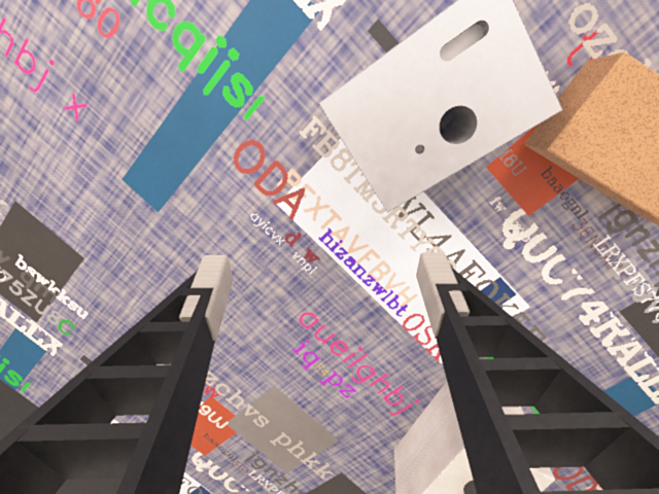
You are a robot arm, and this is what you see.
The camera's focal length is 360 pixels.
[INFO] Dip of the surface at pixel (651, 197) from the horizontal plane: 0°
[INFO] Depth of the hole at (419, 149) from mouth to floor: 0.7 cm
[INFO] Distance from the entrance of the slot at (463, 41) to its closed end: 0.8 cm
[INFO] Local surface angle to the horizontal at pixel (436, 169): 0°
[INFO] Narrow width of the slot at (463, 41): 0.6 cm
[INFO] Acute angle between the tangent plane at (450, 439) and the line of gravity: 0°
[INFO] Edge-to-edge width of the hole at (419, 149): 0.4 cm
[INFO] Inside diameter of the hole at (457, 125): 1.6 cm
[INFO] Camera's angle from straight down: 22°
